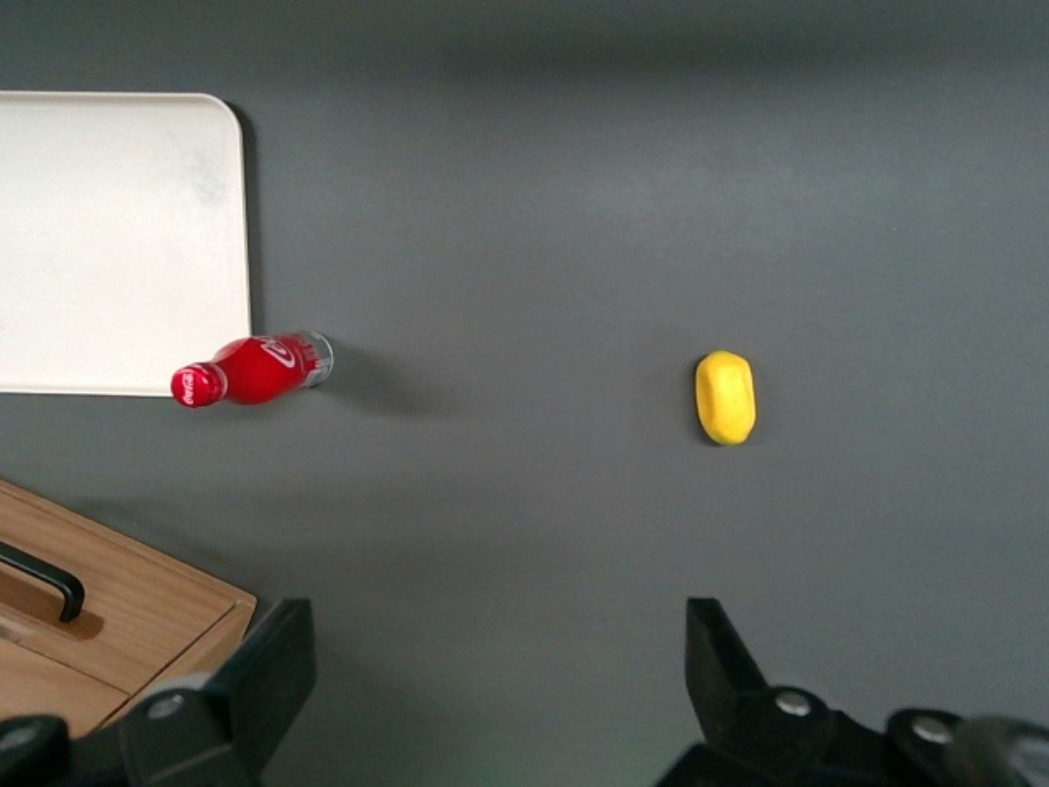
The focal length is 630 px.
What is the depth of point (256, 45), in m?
0.543
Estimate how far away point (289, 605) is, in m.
0.139
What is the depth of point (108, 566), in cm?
56.2
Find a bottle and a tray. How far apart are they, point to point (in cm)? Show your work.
Bottle: pixel (253, 369), depth: about 45.1 cm
Tray: pixel (122, 184), depth: about 56.3 cm
Difference across the image: about 24.1 cm
Depth difference = 56.3 - 45.1 = 11.2 cm
Total distance = sqrt(difference across the image^2 + depth difference^2) = sqrt(24.1^2 + 11.2^2) = 26.6 cm
